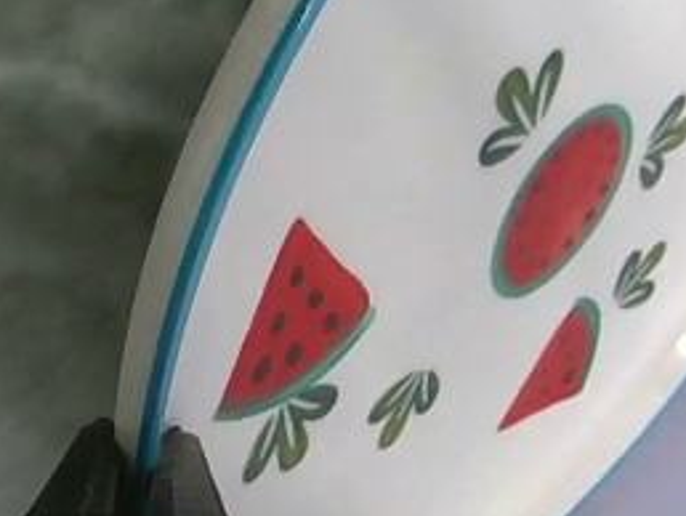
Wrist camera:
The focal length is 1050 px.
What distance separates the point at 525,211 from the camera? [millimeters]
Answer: 211 millimeters or so.
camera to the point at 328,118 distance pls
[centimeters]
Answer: The point at 328,118 sits about 15.6 centimeters away.
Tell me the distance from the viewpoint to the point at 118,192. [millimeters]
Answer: Depth: 168 millimeters.
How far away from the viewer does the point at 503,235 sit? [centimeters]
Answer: That's 21.0 centimeters.
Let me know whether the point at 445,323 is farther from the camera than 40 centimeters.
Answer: nope
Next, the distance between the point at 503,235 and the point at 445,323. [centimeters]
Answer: Best guess: 2.0 centimeters.
